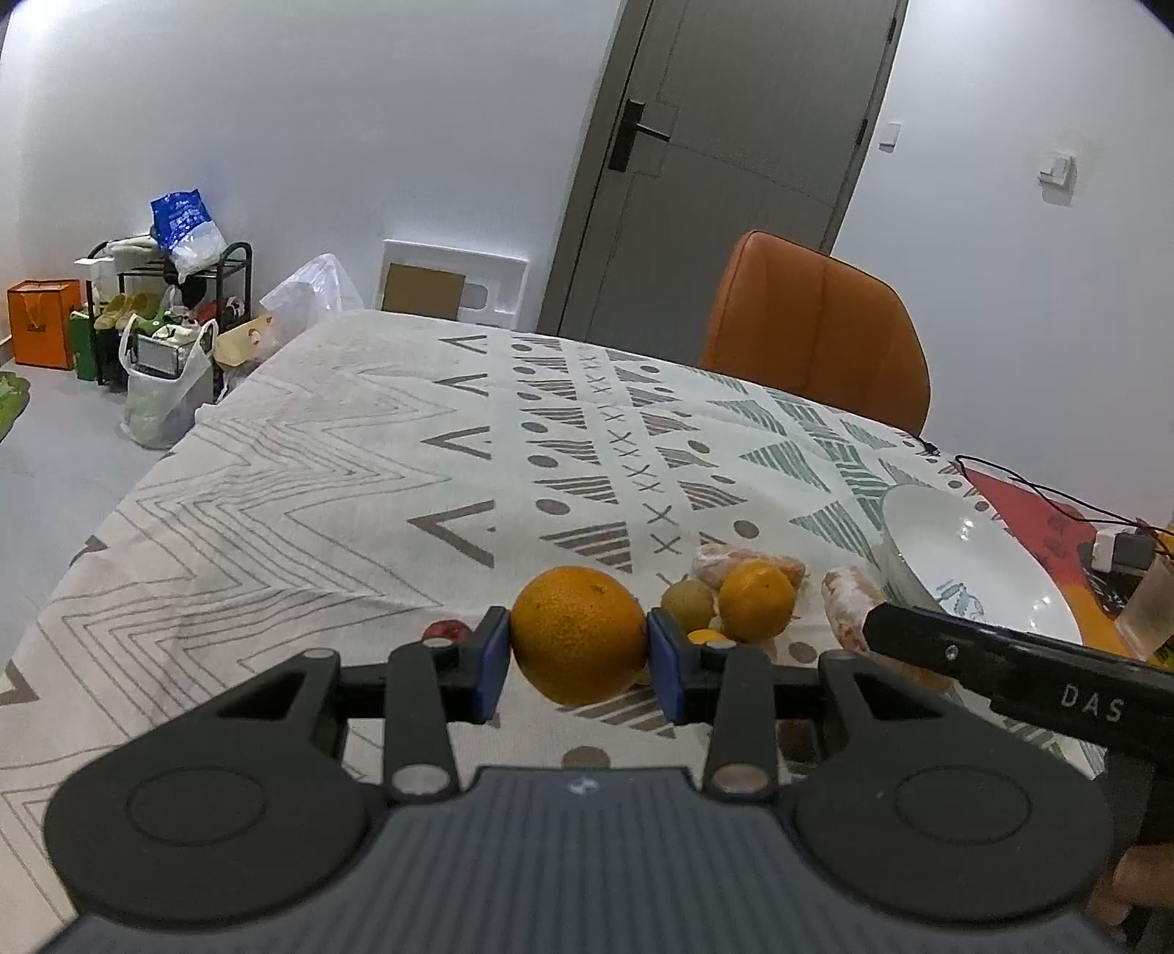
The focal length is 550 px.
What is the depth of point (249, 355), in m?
1.369
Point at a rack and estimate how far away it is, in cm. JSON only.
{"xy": [238, 256], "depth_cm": 140.8}
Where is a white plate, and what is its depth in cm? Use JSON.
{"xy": [943, 555], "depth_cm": 36.5}
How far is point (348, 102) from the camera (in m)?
1.221
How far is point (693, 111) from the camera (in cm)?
134.1
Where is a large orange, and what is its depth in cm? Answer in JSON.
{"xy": [577, 627], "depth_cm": 12.5}
